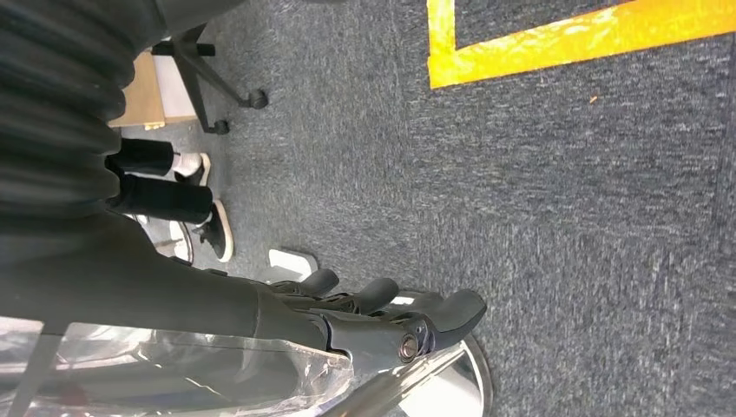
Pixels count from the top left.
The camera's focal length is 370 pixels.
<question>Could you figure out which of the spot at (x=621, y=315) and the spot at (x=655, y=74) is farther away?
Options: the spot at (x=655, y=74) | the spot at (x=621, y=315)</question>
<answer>the spot at (x=621, y=315)</answer>
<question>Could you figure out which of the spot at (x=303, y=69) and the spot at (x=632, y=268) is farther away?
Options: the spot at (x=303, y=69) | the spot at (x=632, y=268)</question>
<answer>the spot at (x=303, y=69)</answer>
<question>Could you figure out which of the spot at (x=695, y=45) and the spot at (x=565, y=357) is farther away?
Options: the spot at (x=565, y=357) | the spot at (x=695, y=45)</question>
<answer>the spot at (x=565, y=357)</answer>
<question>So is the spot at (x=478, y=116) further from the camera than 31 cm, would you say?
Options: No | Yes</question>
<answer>Yes</answer>
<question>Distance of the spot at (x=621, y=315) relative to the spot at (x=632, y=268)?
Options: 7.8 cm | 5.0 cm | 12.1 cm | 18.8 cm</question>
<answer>7.8 cm</answer>
